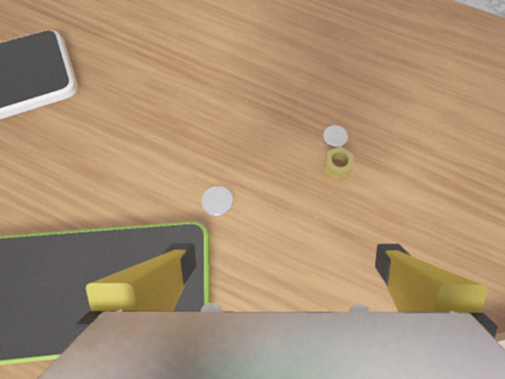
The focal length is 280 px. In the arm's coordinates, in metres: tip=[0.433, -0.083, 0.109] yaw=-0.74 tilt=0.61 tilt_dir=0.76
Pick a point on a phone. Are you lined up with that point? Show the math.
Phone: pixel (63, 275)
Where the gripper would land if it went straight down: (280, 273)
Error right in the picture ≈ -0.133 m
Error up in the picture ≈ -0.003 m
Picture right, in the arm's axes = (cos(yaw), sin(yaw)) = (cos(-0.74), sin(-0.74)) = (0.738, -0.674)
Picture up, in the arm's axes = (-sin(yaw), cos(yaw)) = (0.674, 0.738)
Move = error right × picture right + error up × picture up = -0.133 × (0.738, -0.674) + (-0.003) × (0.674, 0.738) = (-0.100, 0.087) m
Goal = tip + move = (0.433, -0.083) + (-0.100, 0.087) = (0.333, 0.004) m
Length of the move = √((-0.100)² + 0.087²) = 0.133 m
Lined up (within 0.02 m)? 0.133 ≥ 0.02, so no
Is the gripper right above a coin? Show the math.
Coin: pixel (217, 200)
Where the gripper would land if it went straight down: (280, 273)
Error right in the picture ≈ -0.044 m
Error up in the picture ≈ 0.050 m
Picture right, in the arm's axes = (cos(yaw), sin(yaw)) = (cos(-0.74), sin(-0.74)) = (0.738, -0.674)
Picture up, in the arm's axes = (-sin(yaw), cos(yaw)) = (0.674, 0.738)
Move = error right × picture right + error up × picture up = -0.044 × (0.738, -0.674) + 0.050 × (0.674, 0.738) = (0.001, 0.067) m
Goal = tip + move = (0.433, -0.083) + (0.001, 0.067) = (0.434, -0.016) m
Length of the move = √(0.001² + 0.067²) = 0.067 m
Lined up (within 0.02 m)? 0.067 ≥ 0.02, so no
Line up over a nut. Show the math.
Nut: pixel (343, 158)
Where the gripper would land if it went straight down: (280, 273)
Error right in the picture ≈ 0.046 m
Error up in the picture ≈ 0.084 m
Picture right, in the arm's axes = (cos(yaw), sin(yaw)) = (cos(-0.74), sin(-0.74)) = (0.738, -0.674)
Picture up, in the arm's axes = (-sin(yaw), cos(yaw)) = (0.674, 0.738)
Move = error right × picture right + error up × picture up = 0.046 × (0.738, -0.674) + 0.084 × (0.674, 0.738) = (0.091, 0.031) m
Goal = tip + move = (0.433, -0.083) + (0.091, 0.031) = (0.524, -0.052) m
Length of the move = √(0.091² + 0.031²) = 0.096 m
Lined up before the move (within 0.02 m)? 0.096 ≥ 0.02, so no
